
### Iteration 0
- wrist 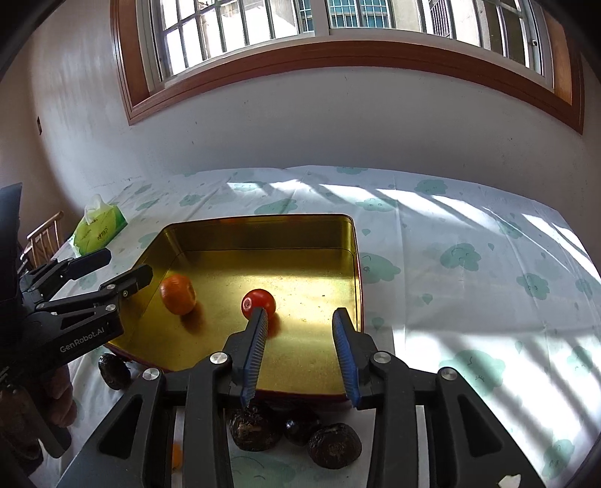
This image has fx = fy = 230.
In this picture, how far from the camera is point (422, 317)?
7.3 inches

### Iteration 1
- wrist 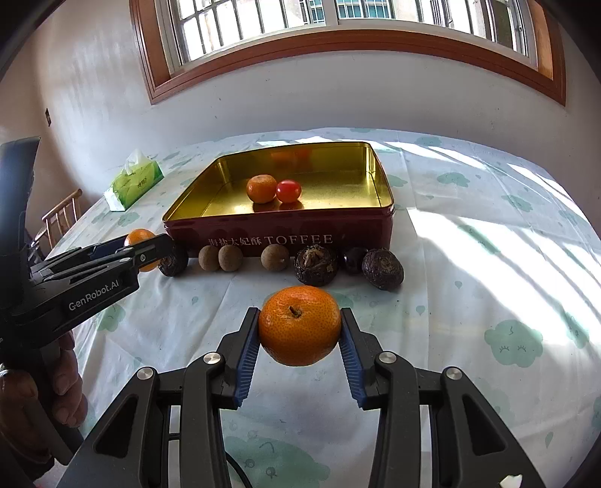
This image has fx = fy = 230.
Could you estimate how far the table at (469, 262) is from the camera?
7.0 inches
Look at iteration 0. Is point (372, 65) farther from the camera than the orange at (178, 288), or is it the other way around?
point (372, 65)
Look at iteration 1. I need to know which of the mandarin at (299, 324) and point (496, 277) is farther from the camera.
point (496, 277)

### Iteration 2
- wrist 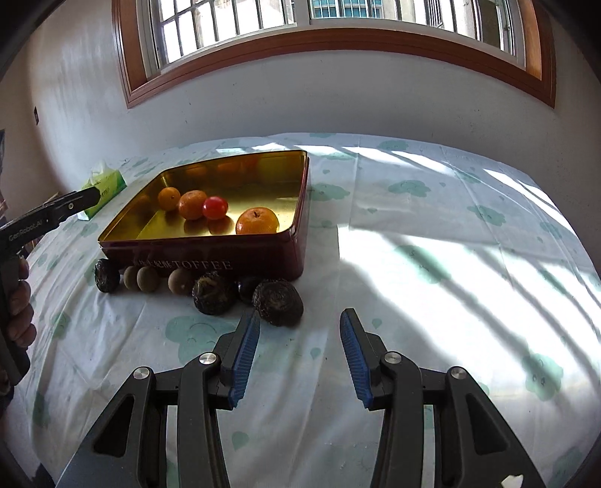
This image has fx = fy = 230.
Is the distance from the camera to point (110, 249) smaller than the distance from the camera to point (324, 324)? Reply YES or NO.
NO

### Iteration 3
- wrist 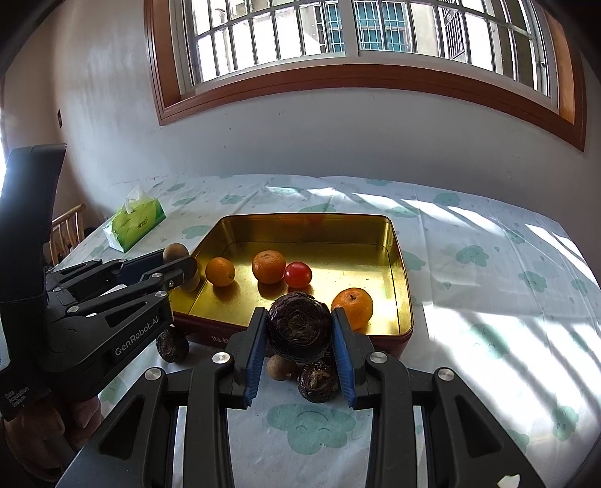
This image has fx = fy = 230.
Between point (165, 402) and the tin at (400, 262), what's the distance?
8.6 inches
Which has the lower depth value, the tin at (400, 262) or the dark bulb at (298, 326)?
the dark bulb
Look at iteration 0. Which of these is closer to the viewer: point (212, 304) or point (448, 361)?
point (448, 361)
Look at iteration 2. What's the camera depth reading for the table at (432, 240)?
8.2 inches
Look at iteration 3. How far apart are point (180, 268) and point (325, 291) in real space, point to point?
6.3 inches
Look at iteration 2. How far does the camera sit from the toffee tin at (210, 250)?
6.8 inches
